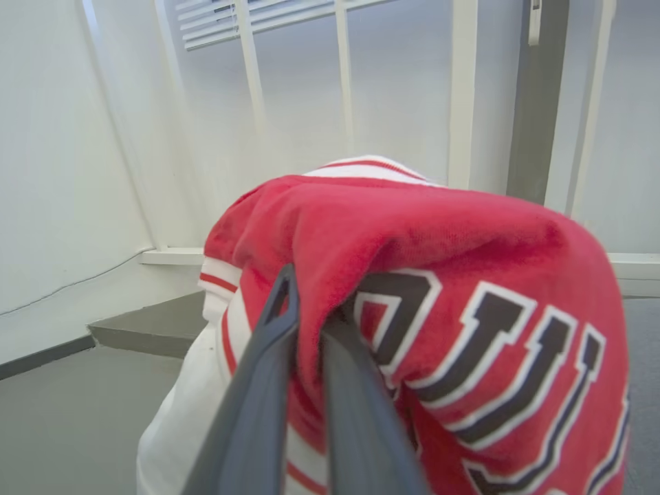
Question: How far back from the lens is the spot at (640,232)?
Answer: The depth is 824 mm.

Question: What's the camera depth reading for the spot at (522,74)?
Answer: 746 mm or so.

Question: Find out if the spot at (3,202) is farther than 300 mm from the camera
Answer: yes

Question: Can you tell how far the spot at (231,264) is from the camera?
Answer: The spot at (231,264) sits about 144 mm away.

Question: In this image, is the spot at (57,296) over 400 mm away from the camera?
Answer: yes

